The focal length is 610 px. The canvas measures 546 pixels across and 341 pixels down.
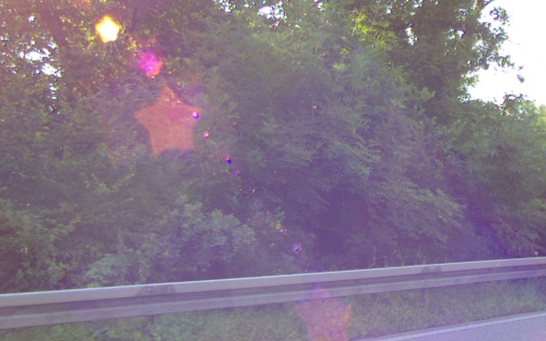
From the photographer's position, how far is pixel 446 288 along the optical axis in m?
9.17

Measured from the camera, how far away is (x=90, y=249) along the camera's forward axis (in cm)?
811

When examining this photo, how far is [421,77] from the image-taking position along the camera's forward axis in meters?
13.8

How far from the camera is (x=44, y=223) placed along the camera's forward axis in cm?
832

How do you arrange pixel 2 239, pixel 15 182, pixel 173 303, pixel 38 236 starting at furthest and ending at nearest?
pixel 15 182 > pixel 38 236 > pixel 2 239 > pixel 173 303

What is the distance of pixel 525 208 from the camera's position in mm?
10874

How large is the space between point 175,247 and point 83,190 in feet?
4.95

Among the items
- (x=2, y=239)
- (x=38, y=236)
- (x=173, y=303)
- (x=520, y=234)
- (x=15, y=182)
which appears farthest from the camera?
(x=520, y=234)

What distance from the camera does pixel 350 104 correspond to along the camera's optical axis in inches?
381

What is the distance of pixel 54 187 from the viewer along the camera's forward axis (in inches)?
340

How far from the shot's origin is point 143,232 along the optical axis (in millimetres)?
8244

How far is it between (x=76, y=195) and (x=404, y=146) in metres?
5.60

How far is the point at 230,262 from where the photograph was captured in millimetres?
9172

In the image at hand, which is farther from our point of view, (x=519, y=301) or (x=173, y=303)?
(x=519, y=301)

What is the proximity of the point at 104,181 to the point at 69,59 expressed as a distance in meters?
6.17

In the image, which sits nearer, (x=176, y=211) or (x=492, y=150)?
(x=176, y=211)

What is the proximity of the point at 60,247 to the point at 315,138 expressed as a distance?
13.1ft

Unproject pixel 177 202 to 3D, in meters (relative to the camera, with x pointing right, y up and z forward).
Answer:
(-1.47, -0.48, 9.28)

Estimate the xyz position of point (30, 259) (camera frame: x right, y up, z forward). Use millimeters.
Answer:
(-3152, -1113, 7808)

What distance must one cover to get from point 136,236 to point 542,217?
7.33m

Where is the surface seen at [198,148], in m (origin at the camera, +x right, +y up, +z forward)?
(-1.19, 0.33, 9.70)

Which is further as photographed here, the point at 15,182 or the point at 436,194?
the point at 436,194

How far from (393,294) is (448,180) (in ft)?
11.2
